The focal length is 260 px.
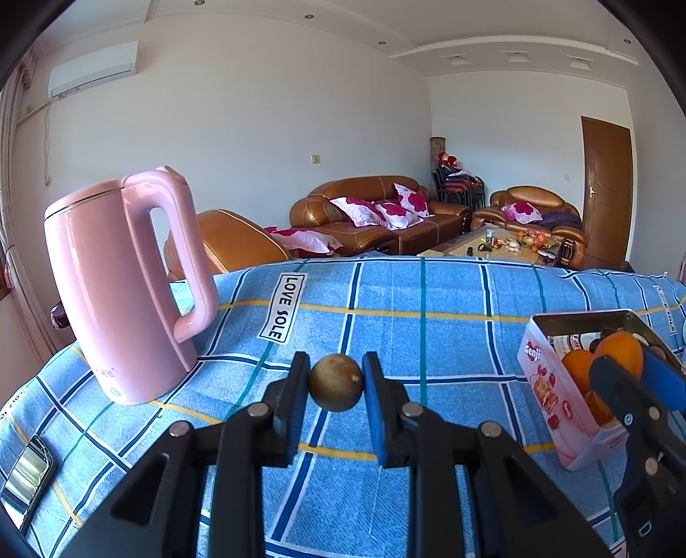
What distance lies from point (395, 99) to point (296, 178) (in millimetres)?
2137

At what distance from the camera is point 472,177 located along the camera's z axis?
3277mm

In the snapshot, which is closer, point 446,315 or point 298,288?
point 446,315

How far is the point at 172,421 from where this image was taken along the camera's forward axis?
181 mm

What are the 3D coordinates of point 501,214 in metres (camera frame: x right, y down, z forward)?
(2.061, -0.979, 2.666)

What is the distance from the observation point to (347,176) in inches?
109.20

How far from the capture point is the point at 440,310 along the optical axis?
0.892 feet

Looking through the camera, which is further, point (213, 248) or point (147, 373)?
point (213, 248)

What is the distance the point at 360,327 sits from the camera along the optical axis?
10.85 inches

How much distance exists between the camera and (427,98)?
3.344 meters

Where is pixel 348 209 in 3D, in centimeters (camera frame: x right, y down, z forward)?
(11.8, -72.5, 219.0)

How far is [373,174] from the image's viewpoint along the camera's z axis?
9.923 feet

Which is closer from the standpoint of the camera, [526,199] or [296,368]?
[296,368]

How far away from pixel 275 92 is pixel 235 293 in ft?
8.301

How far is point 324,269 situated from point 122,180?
0.253m

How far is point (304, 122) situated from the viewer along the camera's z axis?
2229 millimetres

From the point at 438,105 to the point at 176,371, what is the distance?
16.063 feet
